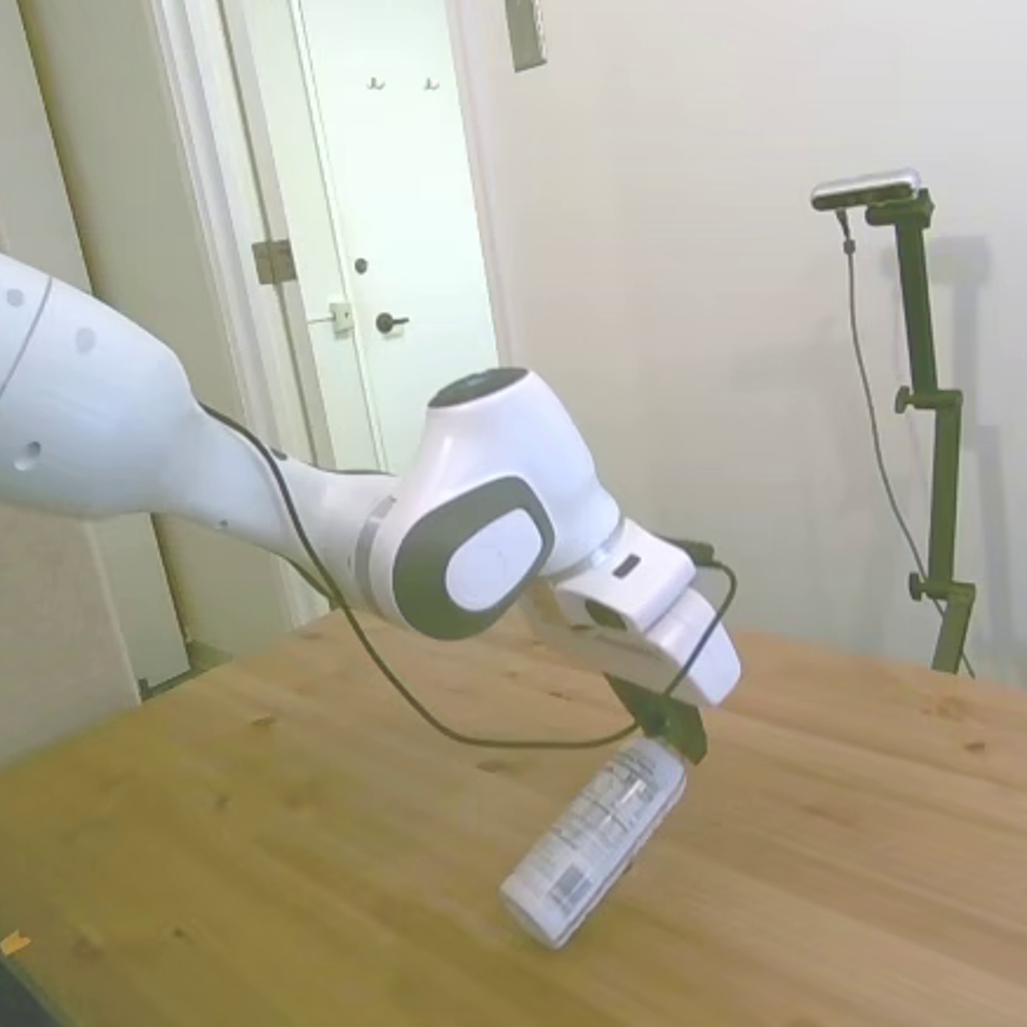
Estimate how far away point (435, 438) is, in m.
0.575
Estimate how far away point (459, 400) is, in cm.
57.6
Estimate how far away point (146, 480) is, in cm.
45.7
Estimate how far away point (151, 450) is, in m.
0.447
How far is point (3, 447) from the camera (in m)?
0.404
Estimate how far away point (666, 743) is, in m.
0.739
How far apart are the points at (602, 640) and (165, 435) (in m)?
0.342
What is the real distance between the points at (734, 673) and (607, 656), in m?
0.105
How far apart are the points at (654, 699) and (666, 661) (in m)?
0.082
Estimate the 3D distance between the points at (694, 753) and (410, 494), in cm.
32.0
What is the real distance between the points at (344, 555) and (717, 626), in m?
0.247
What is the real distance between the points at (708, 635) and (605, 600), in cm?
7.3
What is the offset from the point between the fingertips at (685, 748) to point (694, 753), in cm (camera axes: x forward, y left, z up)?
-2.2, -0.5, 0.3
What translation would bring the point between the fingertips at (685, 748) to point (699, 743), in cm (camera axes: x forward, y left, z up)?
-2.0, -0.8, 1.0
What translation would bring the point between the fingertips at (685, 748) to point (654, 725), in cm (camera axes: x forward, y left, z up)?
-0.6, 2.5, 2.0
